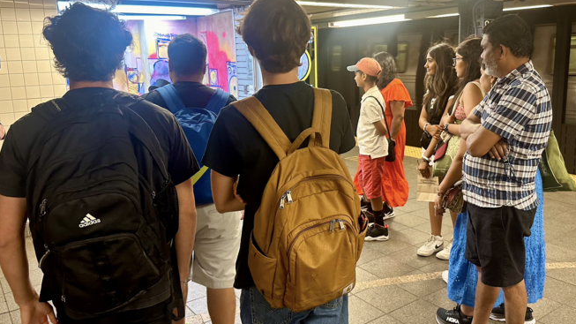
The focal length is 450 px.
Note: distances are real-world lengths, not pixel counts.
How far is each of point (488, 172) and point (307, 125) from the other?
1.13m

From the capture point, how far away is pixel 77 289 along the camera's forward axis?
4.32 feet

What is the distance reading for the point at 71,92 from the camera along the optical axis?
1.41 m

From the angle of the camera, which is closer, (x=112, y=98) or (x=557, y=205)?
(x=112, y=98)

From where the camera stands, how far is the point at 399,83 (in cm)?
455

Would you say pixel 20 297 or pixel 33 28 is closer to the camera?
pixel 20 297

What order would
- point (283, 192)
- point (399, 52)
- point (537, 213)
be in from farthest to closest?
1. point (399, 52)
2. point (537, 213)
3. point (283, 192)

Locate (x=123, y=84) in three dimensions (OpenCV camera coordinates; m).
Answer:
(-0.67, -0.32, 1.86)

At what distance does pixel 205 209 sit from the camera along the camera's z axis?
225 cm

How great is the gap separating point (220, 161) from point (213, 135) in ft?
0.29

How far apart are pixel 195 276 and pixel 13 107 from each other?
3.42 m

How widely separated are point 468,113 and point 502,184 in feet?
2.33

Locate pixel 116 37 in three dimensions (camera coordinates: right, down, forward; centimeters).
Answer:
(-55, -40, 146)

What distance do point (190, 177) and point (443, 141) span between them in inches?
83.1

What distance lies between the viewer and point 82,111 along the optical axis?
4.45 ft

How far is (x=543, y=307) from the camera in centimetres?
303

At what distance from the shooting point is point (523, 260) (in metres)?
2.20

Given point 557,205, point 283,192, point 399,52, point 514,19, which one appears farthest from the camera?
point 399,52

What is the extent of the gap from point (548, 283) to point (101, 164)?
3369 mm

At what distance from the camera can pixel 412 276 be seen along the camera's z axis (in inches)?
139

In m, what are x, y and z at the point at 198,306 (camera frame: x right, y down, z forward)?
(-0.63, 1.03, 3.23)

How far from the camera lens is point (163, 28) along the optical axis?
7.00 metres

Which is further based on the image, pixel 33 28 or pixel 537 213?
pixel 33 28
